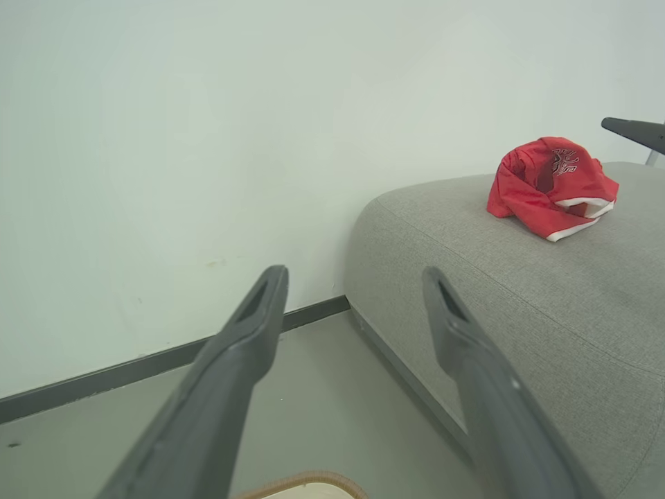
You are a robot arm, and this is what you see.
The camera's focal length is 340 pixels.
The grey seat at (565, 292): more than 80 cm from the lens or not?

no

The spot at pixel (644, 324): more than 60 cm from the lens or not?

no

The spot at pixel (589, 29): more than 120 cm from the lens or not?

no

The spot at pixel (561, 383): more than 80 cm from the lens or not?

no

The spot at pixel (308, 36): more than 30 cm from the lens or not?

yes

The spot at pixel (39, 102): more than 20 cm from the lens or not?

yes

